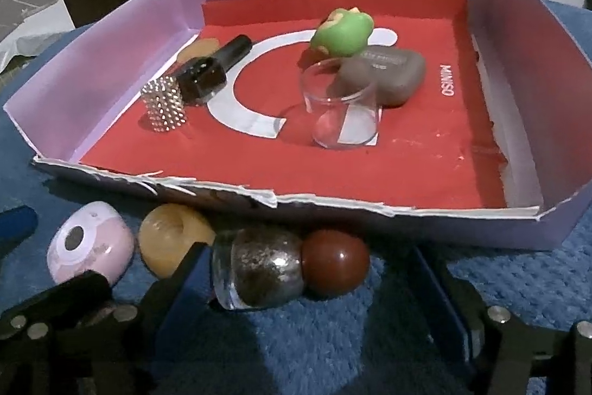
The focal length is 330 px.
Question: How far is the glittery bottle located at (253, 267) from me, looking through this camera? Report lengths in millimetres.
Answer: around 111 millimetres

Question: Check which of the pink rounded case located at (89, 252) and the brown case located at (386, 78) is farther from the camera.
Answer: the brown case

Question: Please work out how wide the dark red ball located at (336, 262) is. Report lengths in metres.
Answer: around 0.025 metres

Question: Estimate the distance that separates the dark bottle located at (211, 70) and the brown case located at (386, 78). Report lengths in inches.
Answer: around 4.7 inches

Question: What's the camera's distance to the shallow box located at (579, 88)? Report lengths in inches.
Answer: around 3.9 inches

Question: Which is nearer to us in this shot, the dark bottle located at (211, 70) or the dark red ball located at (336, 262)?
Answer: the dark red ball

